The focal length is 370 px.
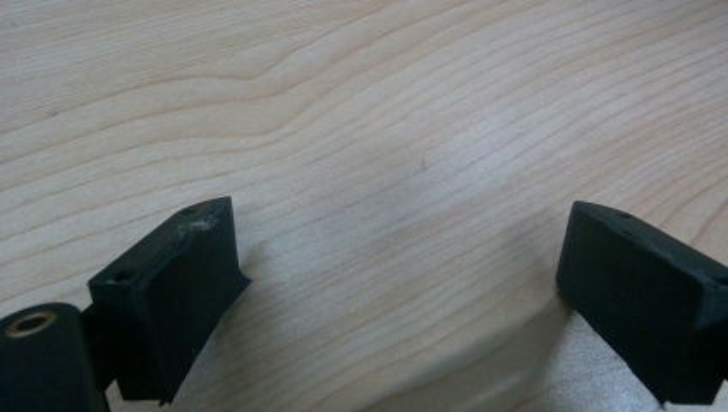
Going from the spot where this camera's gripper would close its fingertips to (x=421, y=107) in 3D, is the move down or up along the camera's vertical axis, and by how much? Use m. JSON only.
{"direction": "up", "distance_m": 0.041}

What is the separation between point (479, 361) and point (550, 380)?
0.056 ft

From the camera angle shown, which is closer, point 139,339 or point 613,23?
point 139,339

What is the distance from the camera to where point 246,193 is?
11.1cm

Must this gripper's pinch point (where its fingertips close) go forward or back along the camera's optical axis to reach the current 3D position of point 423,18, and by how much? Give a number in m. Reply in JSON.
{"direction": "forward", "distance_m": 0.032}

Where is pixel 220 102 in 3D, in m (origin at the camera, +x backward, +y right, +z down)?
(-0.126, -0.049, -0.035)

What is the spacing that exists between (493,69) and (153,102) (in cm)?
11.9

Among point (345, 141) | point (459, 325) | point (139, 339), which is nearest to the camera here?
point (139, 339)

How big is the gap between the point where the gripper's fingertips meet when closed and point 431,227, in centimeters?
1.2

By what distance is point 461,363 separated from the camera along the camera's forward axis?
0.091 metres

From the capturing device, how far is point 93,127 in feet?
0.397

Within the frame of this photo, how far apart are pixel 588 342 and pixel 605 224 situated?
3.8 cm

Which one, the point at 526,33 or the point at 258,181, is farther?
the point at 526,33

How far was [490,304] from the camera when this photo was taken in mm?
97

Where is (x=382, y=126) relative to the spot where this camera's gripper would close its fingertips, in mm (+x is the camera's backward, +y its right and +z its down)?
(-9, -4, -34)

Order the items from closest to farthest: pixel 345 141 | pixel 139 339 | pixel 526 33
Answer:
pixel 139 339 < pixel 345 141 < pixel 526 33

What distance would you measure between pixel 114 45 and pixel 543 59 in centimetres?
15.9

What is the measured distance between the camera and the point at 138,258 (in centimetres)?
6.5

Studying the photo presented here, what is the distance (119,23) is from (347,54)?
9.0cm

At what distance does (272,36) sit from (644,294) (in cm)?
13.8

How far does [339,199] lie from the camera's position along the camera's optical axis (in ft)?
0.363

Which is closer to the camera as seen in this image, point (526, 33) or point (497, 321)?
point (497, 321)

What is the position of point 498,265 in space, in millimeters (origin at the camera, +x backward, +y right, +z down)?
(-102, 37, 16)

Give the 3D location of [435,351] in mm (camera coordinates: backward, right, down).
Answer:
(-92, 18, 36)

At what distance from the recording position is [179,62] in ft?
0.438

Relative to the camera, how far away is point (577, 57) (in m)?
0.136

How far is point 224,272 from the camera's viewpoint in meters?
0.083
